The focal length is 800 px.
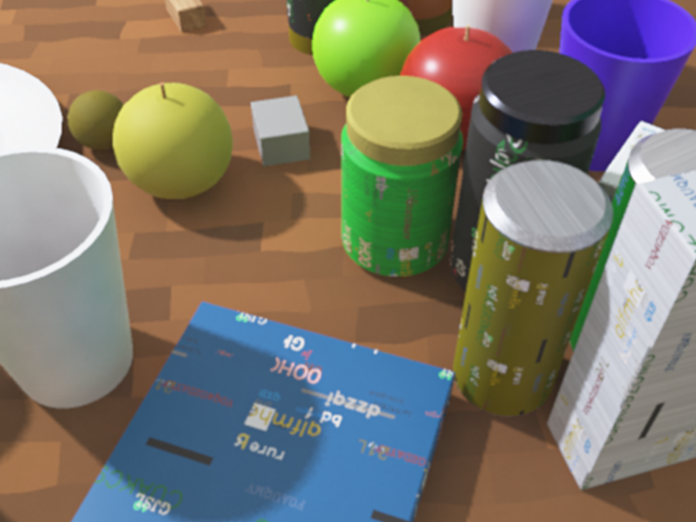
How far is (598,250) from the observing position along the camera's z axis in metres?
0.33

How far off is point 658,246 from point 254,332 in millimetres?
217

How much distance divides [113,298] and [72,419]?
7.7cm

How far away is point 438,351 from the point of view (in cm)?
43.9

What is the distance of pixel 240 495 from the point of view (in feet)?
1.18

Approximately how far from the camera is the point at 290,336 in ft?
1.38

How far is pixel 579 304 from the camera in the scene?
0.35 metres

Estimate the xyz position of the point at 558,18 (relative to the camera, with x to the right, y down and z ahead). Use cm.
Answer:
(17.5, -20.1, 66.2)

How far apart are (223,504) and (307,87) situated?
341 mm

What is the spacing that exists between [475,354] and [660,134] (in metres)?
0.13

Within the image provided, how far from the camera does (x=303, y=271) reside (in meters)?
0.48

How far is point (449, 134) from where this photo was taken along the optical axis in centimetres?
40.4

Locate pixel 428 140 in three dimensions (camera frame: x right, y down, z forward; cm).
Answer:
(4.0, -6.0, 39.9)

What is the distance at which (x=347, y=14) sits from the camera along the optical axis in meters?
0.54

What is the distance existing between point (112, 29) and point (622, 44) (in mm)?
395

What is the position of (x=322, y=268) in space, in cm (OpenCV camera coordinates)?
(-1.5, 0.5, 47.9)

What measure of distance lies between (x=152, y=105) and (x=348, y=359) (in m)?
0.20

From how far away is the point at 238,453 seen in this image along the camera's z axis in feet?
1.23
